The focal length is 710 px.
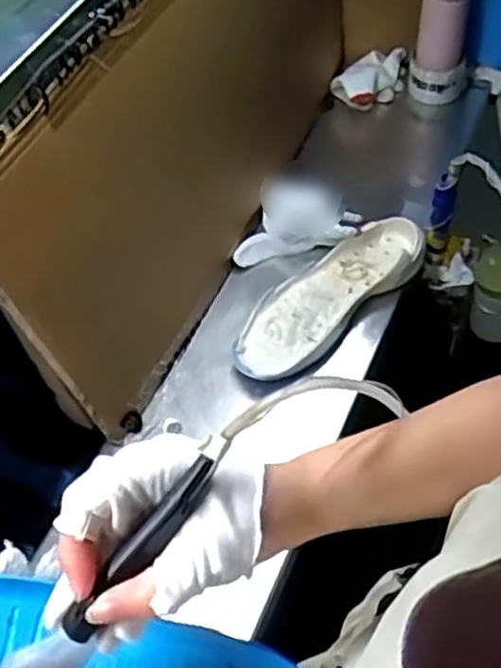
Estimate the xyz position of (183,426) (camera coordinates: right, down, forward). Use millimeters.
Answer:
(-74, 105, 815)

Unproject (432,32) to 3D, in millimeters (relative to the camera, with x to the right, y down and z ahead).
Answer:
(261, -430, 983)

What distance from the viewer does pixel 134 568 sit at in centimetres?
32.4

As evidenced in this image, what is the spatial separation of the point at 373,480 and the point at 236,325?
0.540m

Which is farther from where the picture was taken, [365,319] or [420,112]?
[420,112]

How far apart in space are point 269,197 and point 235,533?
2.096ft

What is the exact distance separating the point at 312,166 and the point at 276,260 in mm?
300

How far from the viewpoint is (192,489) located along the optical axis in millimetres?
328

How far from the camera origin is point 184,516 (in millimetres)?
329

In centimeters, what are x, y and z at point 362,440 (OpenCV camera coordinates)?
(6.0, 5.6, 37.6)

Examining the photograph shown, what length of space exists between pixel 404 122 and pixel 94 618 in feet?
3.134

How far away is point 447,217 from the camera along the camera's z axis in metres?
0.814

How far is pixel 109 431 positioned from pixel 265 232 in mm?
316

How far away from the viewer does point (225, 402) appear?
0.828 meters

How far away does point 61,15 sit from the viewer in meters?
0.524

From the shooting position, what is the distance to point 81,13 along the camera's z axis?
0.536m

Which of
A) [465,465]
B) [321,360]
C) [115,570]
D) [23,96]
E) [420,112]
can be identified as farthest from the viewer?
[420,112]

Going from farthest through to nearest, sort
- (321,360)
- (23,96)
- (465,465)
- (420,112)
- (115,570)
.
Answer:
1. (420,112)
2. (321,360)
3. (23,96)
4. (465,465)
5. (115,570)

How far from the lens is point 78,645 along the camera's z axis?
0.335 metres

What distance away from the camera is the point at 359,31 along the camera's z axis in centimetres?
116.9

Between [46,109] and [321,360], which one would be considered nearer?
[46,109]

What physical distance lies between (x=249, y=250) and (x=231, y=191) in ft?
0.843
